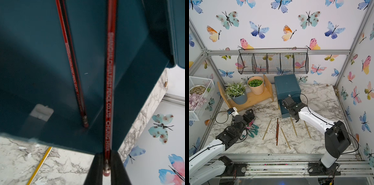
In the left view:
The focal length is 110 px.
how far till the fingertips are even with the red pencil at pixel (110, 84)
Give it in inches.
Approximately 0.3 inches

